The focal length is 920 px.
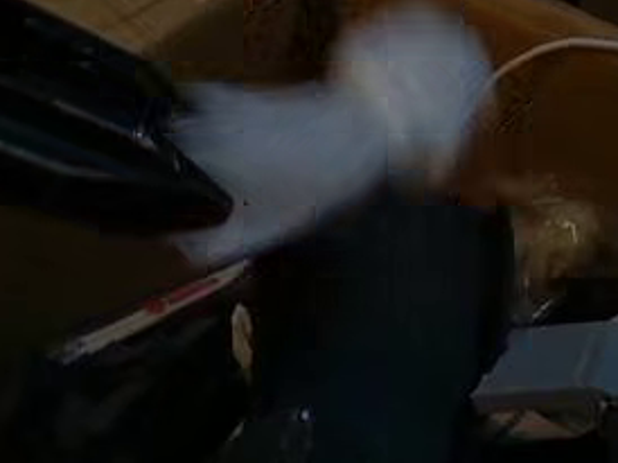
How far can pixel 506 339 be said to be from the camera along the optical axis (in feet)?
0.981

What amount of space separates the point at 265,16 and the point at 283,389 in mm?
192

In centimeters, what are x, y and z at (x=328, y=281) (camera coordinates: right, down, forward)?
(0.7, 1.6, 29.6)

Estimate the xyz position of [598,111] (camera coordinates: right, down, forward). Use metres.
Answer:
(0.111, -0.046, 0.347)

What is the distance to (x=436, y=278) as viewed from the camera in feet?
0.988

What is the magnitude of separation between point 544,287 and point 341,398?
0.326 feet

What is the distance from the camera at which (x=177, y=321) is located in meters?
0.354

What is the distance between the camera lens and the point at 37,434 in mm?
336

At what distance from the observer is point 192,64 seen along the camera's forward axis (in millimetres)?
392

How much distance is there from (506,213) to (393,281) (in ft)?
0.202

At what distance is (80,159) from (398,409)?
13.8cm

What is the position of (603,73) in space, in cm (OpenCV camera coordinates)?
(11.0, -5.9, 34.0)

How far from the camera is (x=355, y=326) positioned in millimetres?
288

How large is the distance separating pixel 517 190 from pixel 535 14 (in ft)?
0.229

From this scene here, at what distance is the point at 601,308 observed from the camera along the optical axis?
0.330 metres

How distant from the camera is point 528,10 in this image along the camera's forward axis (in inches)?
14.19

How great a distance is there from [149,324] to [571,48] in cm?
19.2

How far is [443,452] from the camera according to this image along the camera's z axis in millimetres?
270
